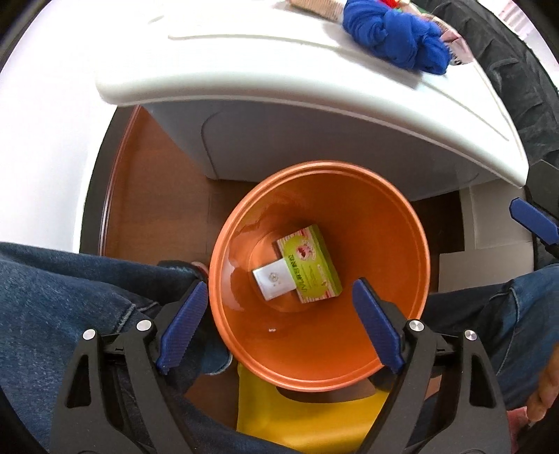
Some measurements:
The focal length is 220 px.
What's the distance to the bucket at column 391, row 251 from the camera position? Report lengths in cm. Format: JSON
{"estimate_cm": 26.4}
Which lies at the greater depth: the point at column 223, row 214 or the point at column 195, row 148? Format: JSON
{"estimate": "point at column 223, row 214"}
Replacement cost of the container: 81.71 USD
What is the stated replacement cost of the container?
The stated replacement cost of the container is 81.71 USD.
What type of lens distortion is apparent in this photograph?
Wide-angle, fisheye-like distortion
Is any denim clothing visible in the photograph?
Yes, denim clothing is visible.
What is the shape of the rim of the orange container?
Round
